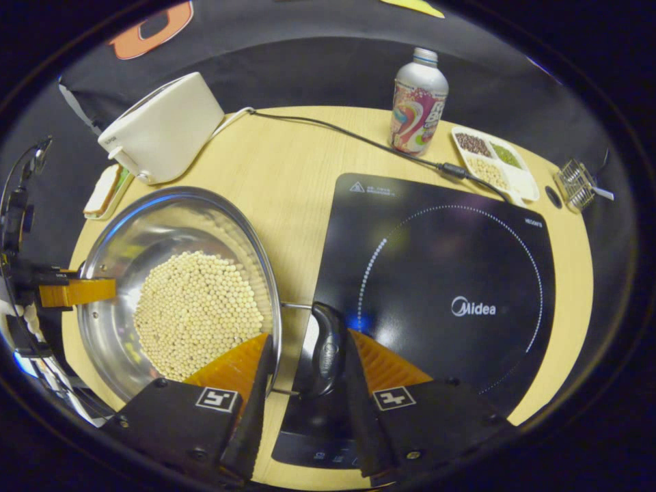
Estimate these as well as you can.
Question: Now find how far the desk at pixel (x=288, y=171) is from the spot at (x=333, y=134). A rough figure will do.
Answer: around 0.12m

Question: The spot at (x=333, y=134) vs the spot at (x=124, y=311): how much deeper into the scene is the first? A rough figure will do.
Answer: around 0.16m

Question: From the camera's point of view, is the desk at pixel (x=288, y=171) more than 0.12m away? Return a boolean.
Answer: true

